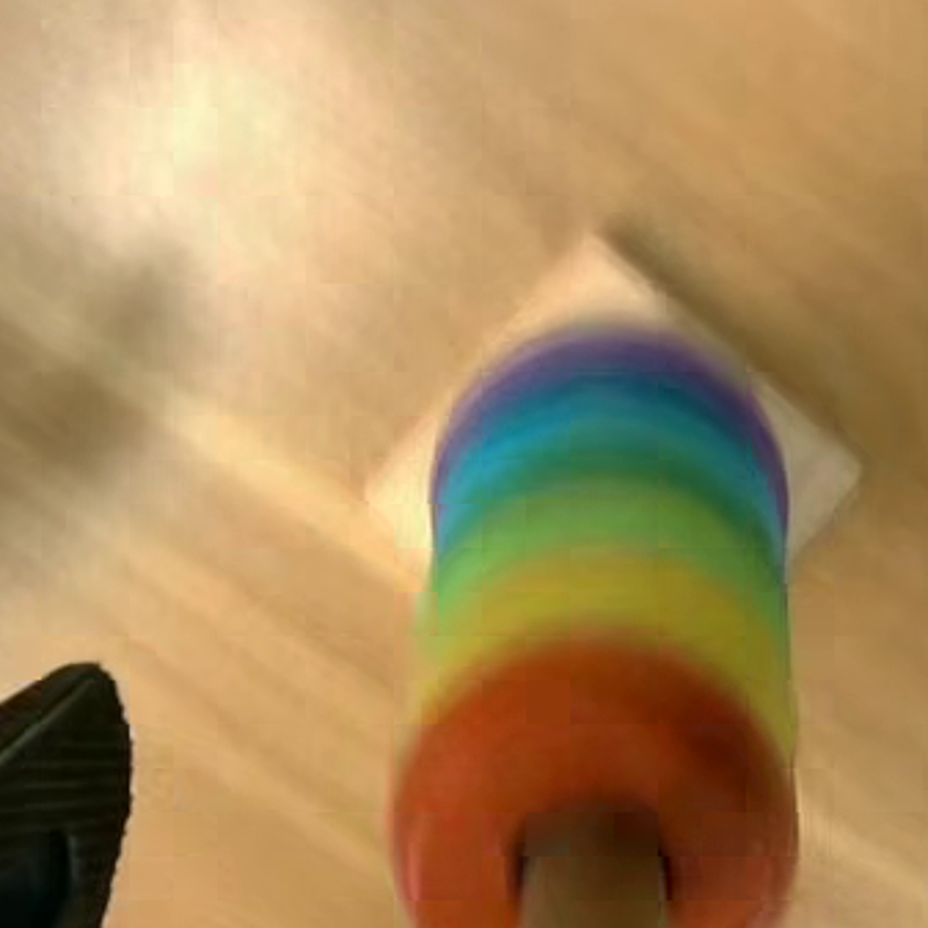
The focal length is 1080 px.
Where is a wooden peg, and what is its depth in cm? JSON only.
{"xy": [593, 918], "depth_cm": 9.2}
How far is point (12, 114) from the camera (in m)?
0.261
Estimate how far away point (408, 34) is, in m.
0.252
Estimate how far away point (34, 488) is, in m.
0.276
